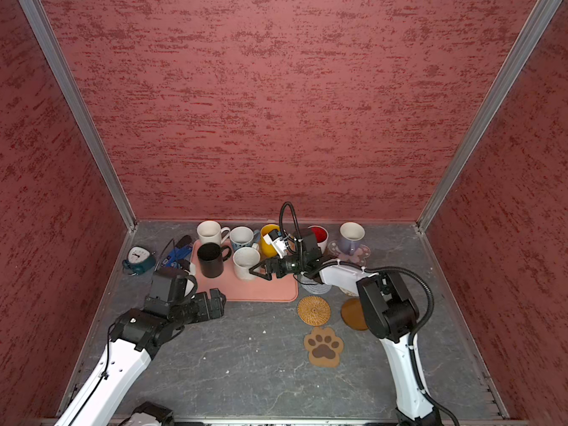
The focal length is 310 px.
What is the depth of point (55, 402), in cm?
84.3
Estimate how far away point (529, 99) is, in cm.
77.4
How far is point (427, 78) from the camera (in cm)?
83.9
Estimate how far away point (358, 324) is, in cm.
96.3
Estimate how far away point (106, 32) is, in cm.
76.7
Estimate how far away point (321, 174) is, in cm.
108.7
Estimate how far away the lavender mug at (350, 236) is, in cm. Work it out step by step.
Actual size ≈ 12.2 cm
Endpoints: (346, 252), (355, 221)
Size in the image = √((355 − 346)² + (252 − 221)²) = 32 px
Distance = focal length × actual size / size in the image = 310 × 12.2 / 32 = 118.2 cm
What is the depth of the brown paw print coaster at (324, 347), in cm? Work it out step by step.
Actual size ≈ 12.1 cm
Endpoints: (304, 347), (344, 347)
Size in the image = 344 − 304 = 40 px
Distance = focal length × actual size / size in the image = 310 × 12.1 / 40 = 93.8 cm
